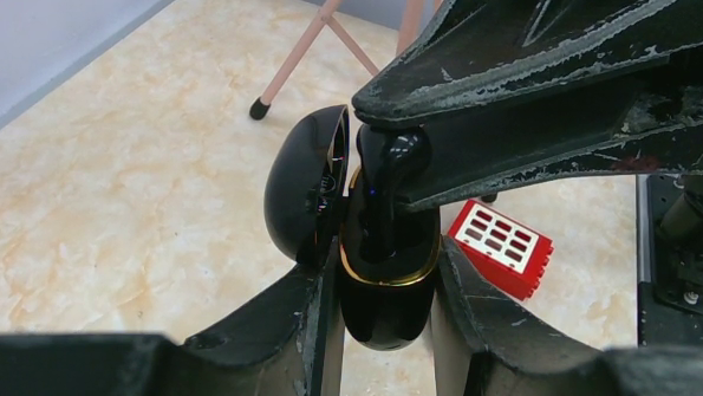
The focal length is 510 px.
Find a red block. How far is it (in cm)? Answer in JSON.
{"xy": [508, 250], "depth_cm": 50.7}
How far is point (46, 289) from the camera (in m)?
0.444
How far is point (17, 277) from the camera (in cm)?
44.7
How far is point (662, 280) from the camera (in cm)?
53.9
